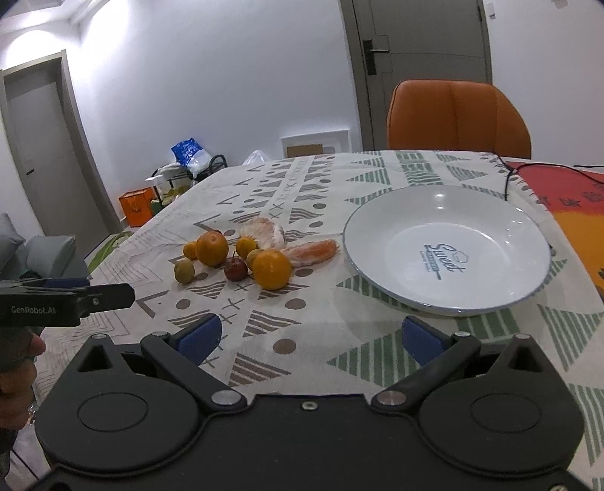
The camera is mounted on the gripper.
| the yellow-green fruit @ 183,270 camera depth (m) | 0.301 |
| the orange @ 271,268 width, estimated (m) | 0.039 |
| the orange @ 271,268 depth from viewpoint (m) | 0.261 |
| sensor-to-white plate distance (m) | 0.270 |
